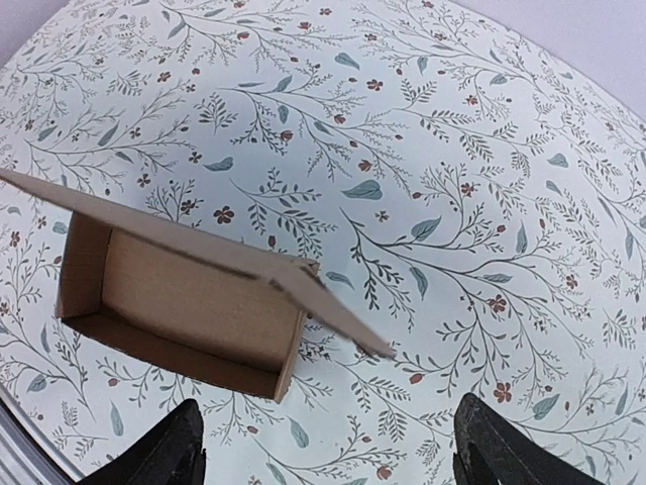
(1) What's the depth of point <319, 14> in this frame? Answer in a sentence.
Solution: The z-distance from the camera to point <319, 14> is 36.7 centimetres.
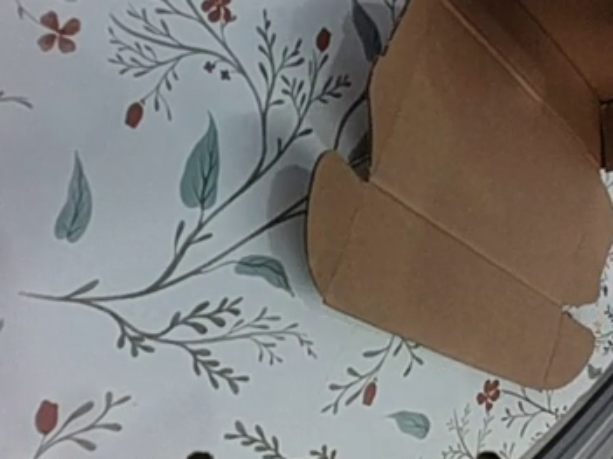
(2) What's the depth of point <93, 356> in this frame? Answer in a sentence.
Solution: The z-distance from the camera to point <93, 356> is 18.0 centimetres.
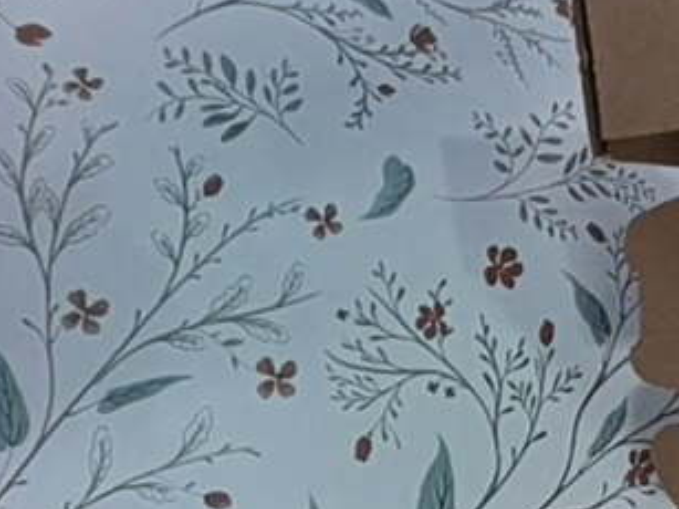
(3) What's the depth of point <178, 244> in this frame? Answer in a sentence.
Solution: The z-distance from the camera to point <178, 244> is 23.3 centimetres.
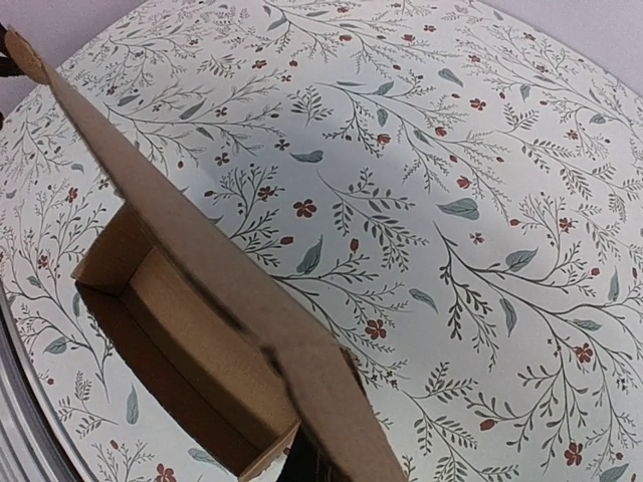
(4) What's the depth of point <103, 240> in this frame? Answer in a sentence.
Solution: The z-distance from the camera to point <103, 240> is 20.5 centimetres.
